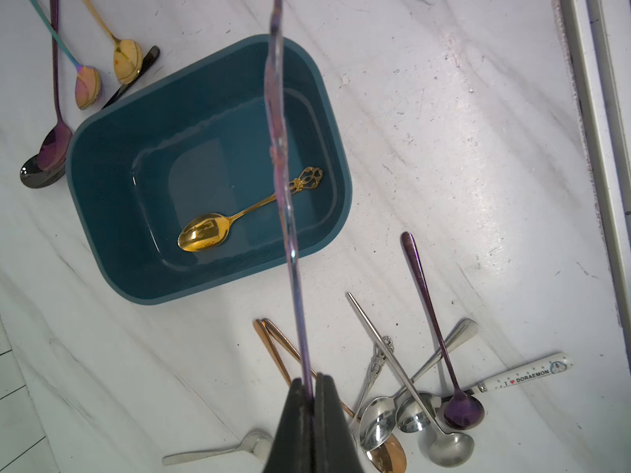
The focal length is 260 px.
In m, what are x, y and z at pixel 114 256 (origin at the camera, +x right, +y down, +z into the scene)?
(-0.191, 0.018, 0.246)

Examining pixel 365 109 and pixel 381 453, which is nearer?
pixel 365 109

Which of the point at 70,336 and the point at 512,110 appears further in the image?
the point at 70,336

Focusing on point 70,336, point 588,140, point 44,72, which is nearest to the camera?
point 588,140

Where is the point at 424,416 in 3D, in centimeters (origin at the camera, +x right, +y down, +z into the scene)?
(11.4, 17.8, 28.3)

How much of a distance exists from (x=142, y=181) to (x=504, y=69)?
0.367 m

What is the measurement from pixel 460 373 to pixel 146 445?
0.393 m

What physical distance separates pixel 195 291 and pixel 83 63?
267 mm

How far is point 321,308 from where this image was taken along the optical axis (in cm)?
28.7

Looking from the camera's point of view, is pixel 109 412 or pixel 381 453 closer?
pixel 381 453

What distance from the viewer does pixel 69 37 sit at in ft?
0.916

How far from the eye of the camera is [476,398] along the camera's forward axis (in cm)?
28.1

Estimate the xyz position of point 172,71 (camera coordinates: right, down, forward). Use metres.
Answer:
(-0.148, -0.160, 0.272)

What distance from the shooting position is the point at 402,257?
0.891 ft

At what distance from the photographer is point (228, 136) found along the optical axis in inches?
10.61

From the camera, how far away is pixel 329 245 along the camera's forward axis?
0.277 metres

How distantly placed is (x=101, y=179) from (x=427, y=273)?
33.3cm

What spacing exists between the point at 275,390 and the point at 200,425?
0.359 ft

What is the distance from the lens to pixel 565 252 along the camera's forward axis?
0.256 meters

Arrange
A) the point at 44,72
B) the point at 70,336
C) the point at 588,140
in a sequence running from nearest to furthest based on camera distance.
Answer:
the point at 588,140 → the point at 44,72 → the point at 70,336

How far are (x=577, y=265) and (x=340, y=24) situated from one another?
12.08 inches

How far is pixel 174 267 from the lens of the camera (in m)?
0.286

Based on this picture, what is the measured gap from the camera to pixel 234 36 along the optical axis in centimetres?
26.1
